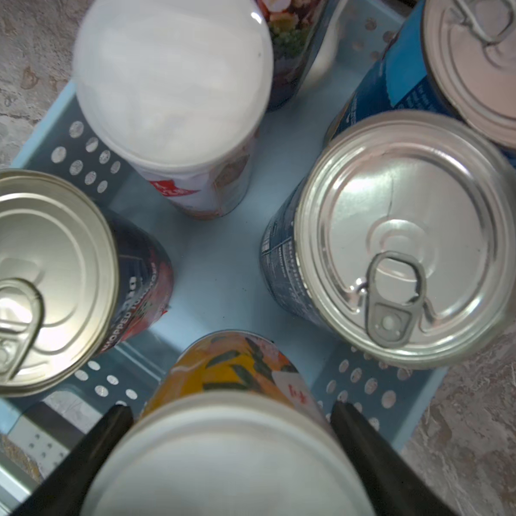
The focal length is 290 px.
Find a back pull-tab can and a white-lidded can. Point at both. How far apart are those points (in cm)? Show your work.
Back pull-tab can: pixel (391, 317), depth: about 9.7 cm
White-lidded can: pixel (173, 61), depth: about 9.6 cm
Difference across the image: about 10.9 cm
Depth difference = 9.7 - 9.6 = 0.1 cm
Total distance = sqrt(difference across the image^2 + depth difference^2) = sqrt(10.9^2 + 0.1^2) = 10.9 cm
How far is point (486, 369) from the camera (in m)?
0.216
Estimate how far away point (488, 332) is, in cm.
9.7
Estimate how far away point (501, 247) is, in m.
0.098
